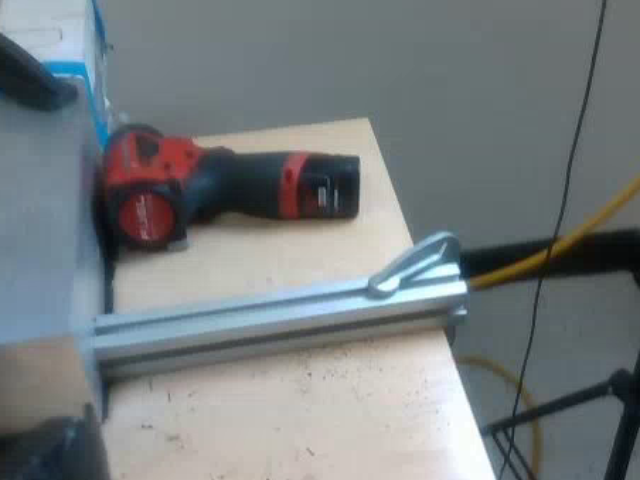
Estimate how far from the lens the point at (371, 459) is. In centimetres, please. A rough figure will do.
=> 49 centimetres
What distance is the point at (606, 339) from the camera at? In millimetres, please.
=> 1542 millimetres
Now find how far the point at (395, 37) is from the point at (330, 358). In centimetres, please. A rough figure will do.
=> 81 centimetres
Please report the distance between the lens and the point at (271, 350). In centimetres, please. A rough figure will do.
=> 56 centimetres
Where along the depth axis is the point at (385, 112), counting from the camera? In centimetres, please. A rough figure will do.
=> 134 centimetres
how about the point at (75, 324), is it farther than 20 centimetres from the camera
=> yes
